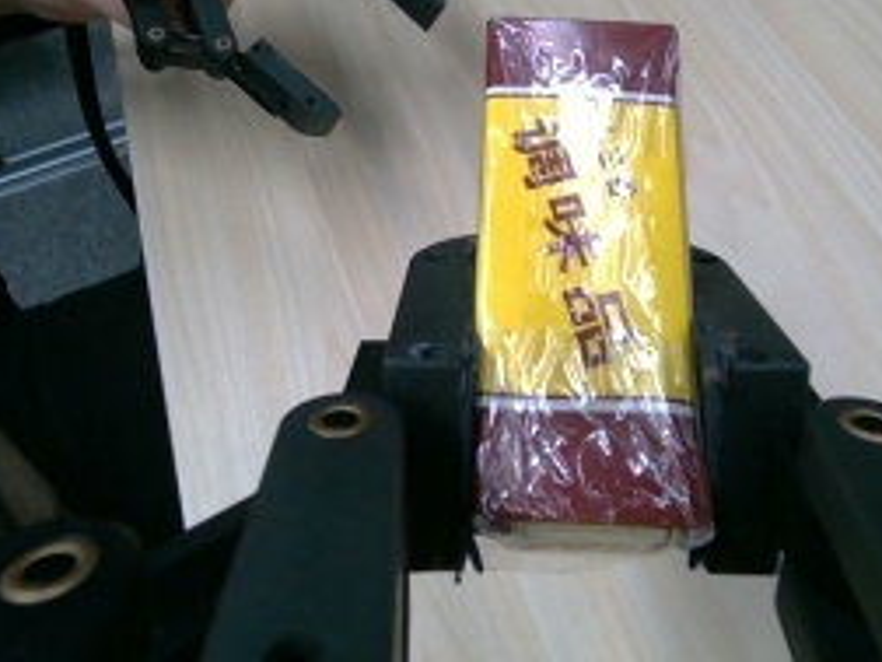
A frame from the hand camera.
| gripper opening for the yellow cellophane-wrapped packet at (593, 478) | 2 centimeters |
